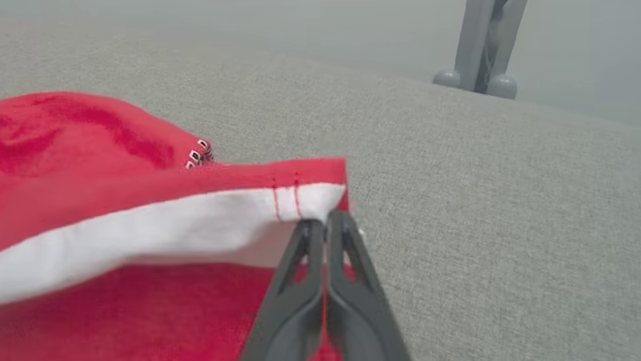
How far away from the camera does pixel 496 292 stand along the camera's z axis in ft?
0.631

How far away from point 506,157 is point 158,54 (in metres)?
0.297

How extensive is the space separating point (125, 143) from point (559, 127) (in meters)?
0.271

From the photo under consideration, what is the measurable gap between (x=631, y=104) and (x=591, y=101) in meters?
0.047

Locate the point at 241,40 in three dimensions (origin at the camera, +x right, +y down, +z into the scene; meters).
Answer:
(-0.132, -0.230, 0.703)

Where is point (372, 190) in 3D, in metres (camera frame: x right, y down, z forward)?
(0.028, 0.005, 0.240)

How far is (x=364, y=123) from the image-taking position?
0.292 m

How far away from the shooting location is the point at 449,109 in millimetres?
310

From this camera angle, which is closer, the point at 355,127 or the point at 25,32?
the point at 355,127

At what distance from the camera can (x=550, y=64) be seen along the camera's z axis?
566mm

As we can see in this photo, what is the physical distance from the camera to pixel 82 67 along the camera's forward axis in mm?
355

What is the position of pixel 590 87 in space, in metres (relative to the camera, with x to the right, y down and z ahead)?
(0.357, -0.123, 0.568)

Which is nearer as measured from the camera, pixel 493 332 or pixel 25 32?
pixel 493 332

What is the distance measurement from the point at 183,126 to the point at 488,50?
46.2 centimetres

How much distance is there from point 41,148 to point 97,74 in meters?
0.141

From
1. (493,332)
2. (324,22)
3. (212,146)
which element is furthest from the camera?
(324,22)

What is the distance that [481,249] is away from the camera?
0.211 m

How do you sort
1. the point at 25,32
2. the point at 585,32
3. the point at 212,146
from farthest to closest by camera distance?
the point at 585,32 > the point at 25,32 > the point at 212,146

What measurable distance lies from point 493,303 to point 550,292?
27 mm

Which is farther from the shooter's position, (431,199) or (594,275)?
(431,199)

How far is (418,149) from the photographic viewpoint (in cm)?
27.0

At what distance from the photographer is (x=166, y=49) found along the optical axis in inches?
15.12

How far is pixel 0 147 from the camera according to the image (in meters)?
0.225
